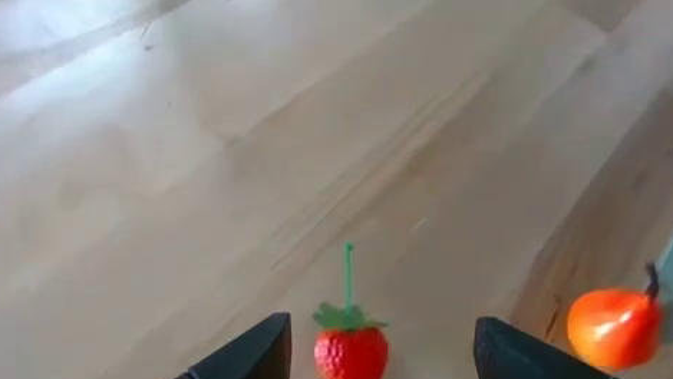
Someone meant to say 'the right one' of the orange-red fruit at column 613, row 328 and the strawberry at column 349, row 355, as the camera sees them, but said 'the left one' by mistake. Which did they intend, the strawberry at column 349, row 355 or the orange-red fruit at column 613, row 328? The orange-red fruit
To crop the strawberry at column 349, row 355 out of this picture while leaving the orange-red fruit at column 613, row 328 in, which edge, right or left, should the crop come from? Left
